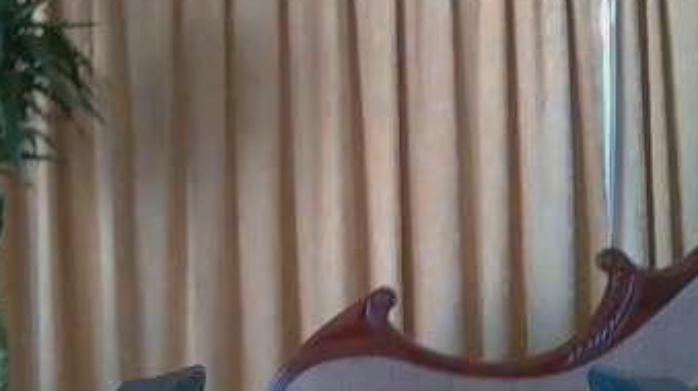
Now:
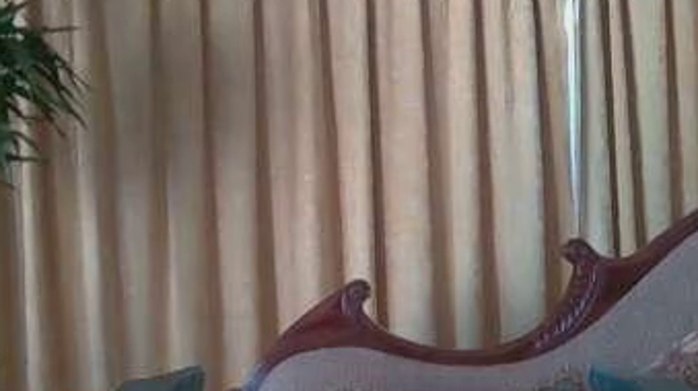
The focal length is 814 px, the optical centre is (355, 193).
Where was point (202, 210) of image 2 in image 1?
[224, 212]
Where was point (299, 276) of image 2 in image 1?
[324, 283]
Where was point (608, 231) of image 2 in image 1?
[643, 241]
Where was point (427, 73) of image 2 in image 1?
[456, 73]
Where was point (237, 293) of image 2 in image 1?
[258, 297]
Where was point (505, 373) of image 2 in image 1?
[536, 387]
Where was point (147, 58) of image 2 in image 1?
[169, 56]
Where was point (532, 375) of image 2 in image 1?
[564, 390]
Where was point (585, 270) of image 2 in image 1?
[621, 281]
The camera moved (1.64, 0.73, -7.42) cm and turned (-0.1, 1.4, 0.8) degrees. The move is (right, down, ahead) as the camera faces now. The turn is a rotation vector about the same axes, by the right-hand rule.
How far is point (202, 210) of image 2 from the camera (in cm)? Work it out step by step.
Match in image 1: (224, 212)
Lens distortion: small
Without the rotation = (224, 212) rotated by (0.1, -1.4, -0.8) degrees = (204, 213)
Shift in y = 213 - 210 = 3 px, too small to triangulate
Depth by eye ≈ 254.8 cm
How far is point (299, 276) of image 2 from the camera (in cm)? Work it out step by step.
Match in image 1: (324, 283)
Lens distortion: small
Without the rotation = (324, 283) rotated by (0.1, -1.4, -0.8) degrees = (305, 282)
Shift in x = 305 - 299 = 6 px, too small to triangulate
Depth by eye ≈ 253.9 cm
